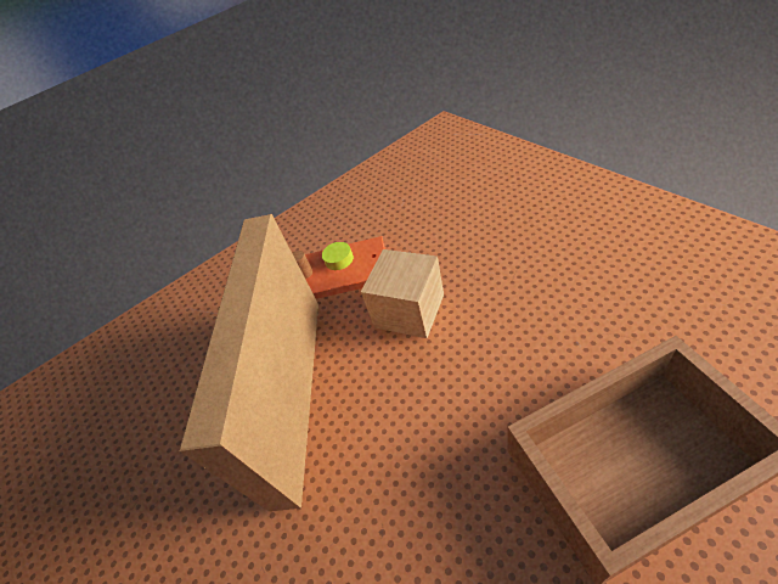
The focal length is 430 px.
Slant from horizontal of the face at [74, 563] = 0 deg
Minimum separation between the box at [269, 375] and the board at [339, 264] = 0.7 centimeters
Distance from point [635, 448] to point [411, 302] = 17.7 centimeters
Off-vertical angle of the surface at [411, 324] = 0 deg
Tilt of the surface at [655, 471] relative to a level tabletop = 0 deg
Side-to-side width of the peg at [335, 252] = 2.9 centimeters
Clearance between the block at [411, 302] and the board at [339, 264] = 0.8 centimeters
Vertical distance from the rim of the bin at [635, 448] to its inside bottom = 3.3 centimeters
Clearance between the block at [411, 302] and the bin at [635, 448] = 11.2 centimeters
